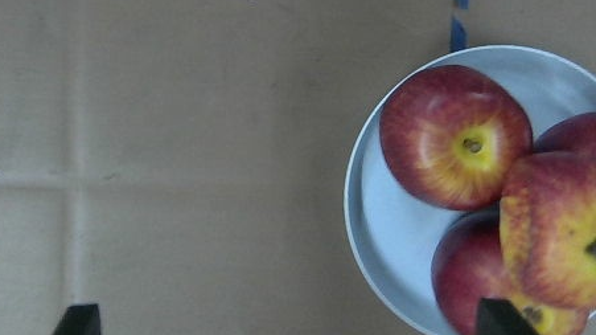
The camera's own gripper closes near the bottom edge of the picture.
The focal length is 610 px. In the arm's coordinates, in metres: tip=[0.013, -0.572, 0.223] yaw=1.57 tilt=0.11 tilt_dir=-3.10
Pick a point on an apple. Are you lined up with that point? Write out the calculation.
Apple: at (455, 130)
Where the gripper would land: (262, 192)
Error right in the image ≈ 0.097 m
Error up in the image ≈ 0.041 m
Image right, in the arm's axes = (cos(yaw), sin(yaw)) = (cos(1.57), sin(1.57)) = (0.001, 1.000)
Image up, in the arm's axes = (-sin(yaw), cos(yaw)) = (-1.000, 0.001)
Move = error right × image right + error up × image up = 0.097 × (0.001, 1.000) + 0.041 × (-1.000, 0.001) = (-0.041, 0.097) m
Goal = tip + move = (0.013, -0.572) + (-0.041, 0.097) = (-0.028, -0.475) m
Length of the move = √((-0.041)² + 0.097²) = 0.105 m
Lined up (within 0.02 m)? 0.105 ≥ 0.02, so no
